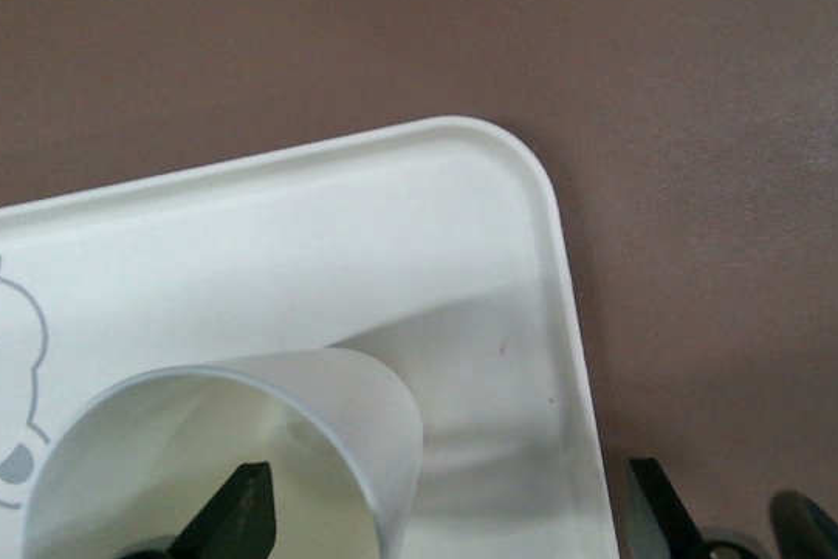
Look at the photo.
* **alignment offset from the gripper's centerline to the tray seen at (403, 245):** left by 1.7 cm, up by 5.8 cm
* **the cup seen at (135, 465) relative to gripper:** left by 7.8 cm, up by 0.8 cm, back by 1.3 cm
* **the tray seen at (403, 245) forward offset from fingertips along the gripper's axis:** 3.9 cm
